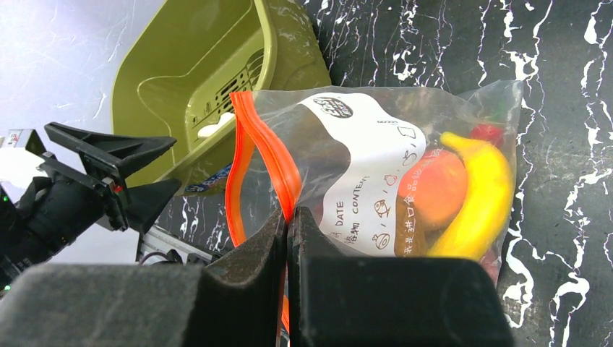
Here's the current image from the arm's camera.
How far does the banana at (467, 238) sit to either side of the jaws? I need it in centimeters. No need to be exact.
right by 14 cm
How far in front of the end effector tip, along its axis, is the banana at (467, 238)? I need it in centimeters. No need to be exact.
4 cm
